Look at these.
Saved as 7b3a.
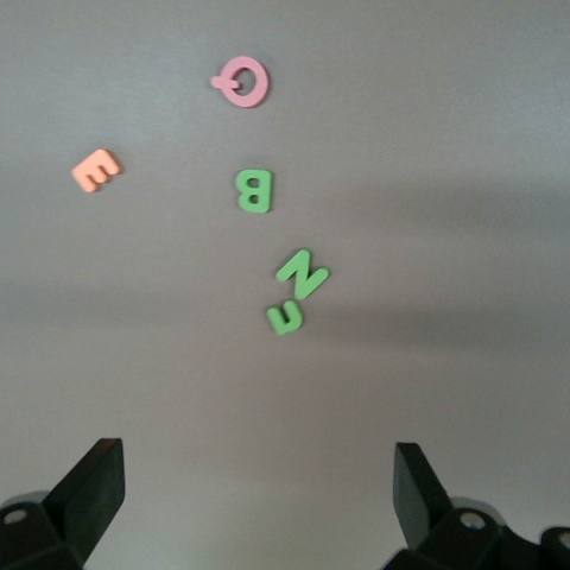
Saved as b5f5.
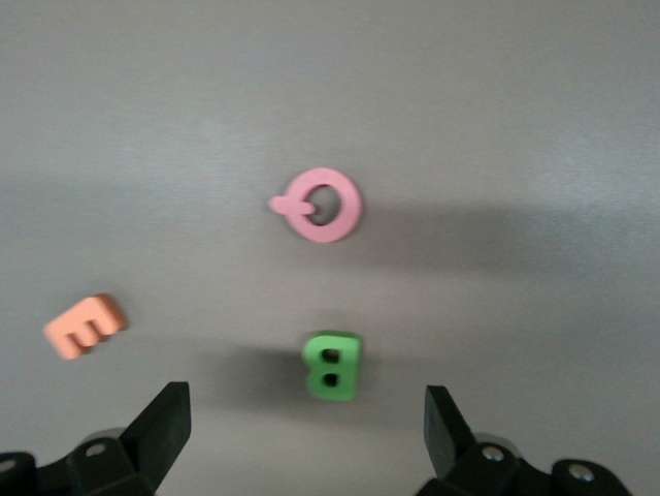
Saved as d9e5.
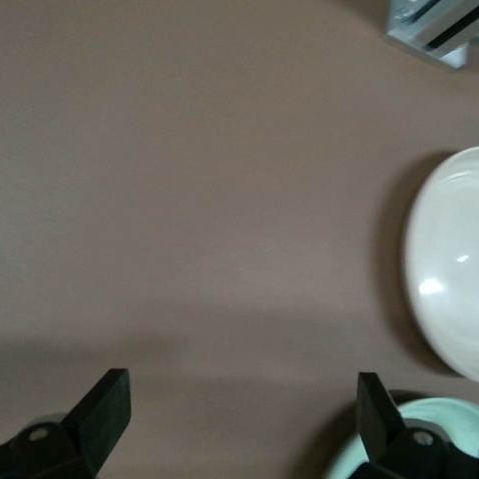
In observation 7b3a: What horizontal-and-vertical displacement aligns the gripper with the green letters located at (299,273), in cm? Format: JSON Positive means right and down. {"right_cm": 1.8, "down_cm": -5.8}
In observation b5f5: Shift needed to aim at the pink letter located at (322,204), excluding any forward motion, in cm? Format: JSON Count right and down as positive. {"right_cm": 0.5, "down_cm": -8.2}
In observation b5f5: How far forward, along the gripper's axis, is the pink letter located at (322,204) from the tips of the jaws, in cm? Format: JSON {"answer_cm": 2.7}
